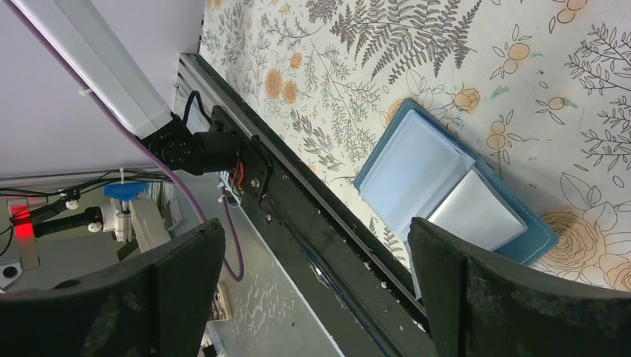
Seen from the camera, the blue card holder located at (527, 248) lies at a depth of 7.8 inches.
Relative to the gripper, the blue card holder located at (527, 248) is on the right.
